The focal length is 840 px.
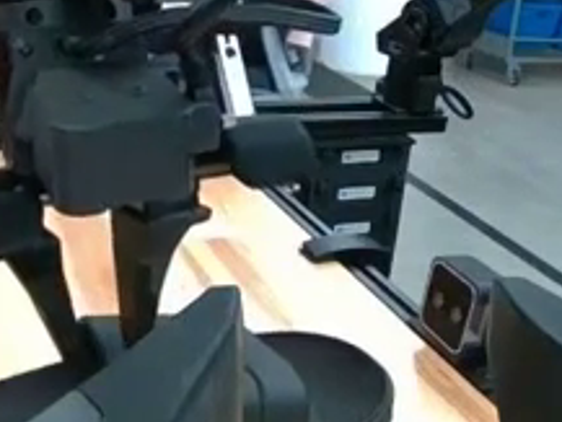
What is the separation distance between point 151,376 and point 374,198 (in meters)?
0.876

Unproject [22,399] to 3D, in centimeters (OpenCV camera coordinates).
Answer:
(-11.3, 8.2, 37.3)

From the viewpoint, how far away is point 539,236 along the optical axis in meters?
3.109

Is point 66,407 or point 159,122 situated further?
point 159,122

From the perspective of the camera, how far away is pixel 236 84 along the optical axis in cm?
80.9

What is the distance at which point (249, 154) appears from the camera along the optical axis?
0.349 meters

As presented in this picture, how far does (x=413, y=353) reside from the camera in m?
0.498

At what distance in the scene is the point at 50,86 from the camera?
29.8 centimetres

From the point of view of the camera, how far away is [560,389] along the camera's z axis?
0.273 ft

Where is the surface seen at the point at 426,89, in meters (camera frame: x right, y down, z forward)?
(0.164, -0.138, 0.940)

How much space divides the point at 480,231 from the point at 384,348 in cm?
270.5

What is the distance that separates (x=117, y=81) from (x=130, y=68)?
11mm

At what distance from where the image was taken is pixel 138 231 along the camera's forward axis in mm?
342

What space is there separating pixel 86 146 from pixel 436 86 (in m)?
0.726

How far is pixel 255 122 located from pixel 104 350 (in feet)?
0.390

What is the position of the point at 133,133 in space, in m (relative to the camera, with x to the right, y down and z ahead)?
(-0.049, -0.026, 0.278)

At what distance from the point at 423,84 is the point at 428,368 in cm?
51.5

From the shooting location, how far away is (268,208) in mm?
698

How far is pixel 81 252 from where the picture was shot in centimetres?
59.2
